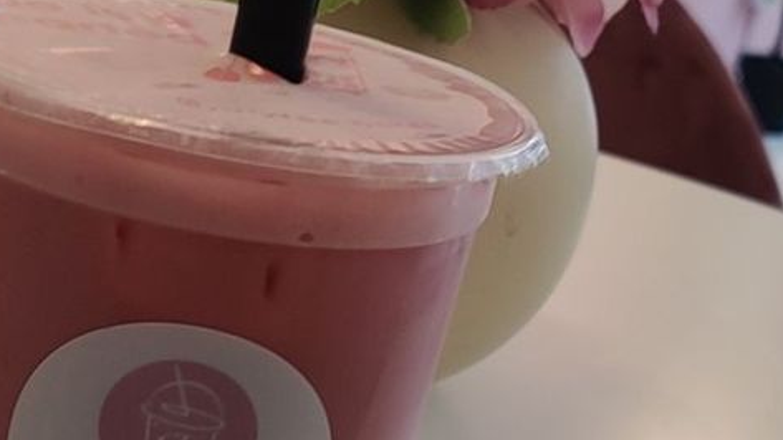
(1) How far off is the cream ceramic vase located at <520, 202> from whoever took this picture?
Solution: ~24 in
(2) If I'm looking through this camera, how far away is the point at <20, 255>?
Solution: ~17 in
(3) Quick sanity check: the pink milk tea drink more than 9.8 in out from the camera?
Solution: yes
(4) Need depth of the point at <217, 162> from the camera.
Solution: ~16 in
